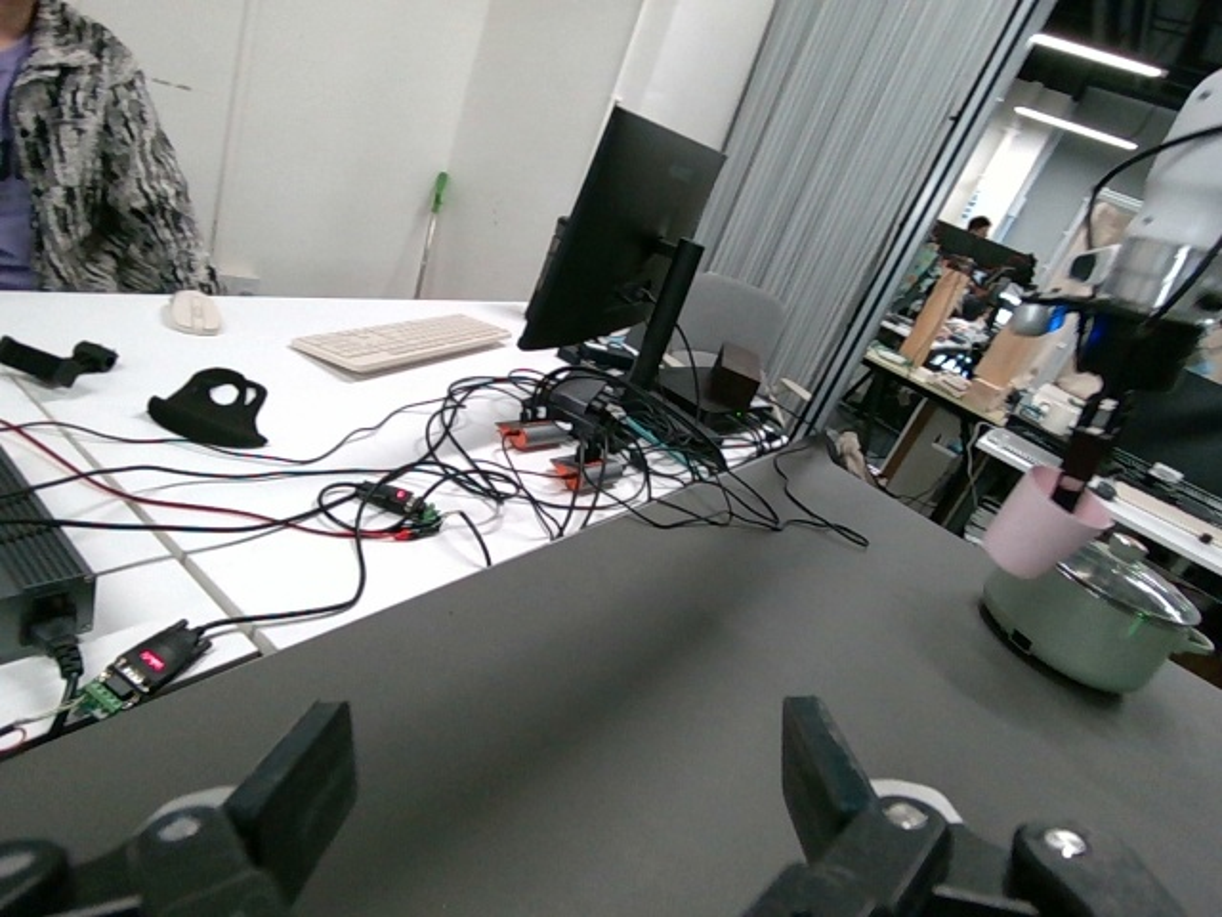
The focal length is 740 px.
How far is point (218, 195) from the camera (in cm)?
205.9
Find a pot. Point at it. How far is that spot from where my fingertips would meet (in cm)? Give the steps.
Where the fingertips would meet: pixel (570, 746), depth ≈ 16.4 cm
Pot: pixel (1100, 616), depth ≈ 97.0 cm
Ahead = object depth - fingertip depth = 97.0 - 16.4 = 80.6 cm
Right of the fingertips ≈ 65.0 cm
Down from the fingertips ≈ 13.5 cm
Straight-line distance = √(ahead² + right² + down²) = √(80.6² + 65.0² + 13.5²) = 104.4 cm
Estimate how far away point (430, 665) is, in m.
0.621
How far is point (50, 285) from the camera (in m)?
1.252
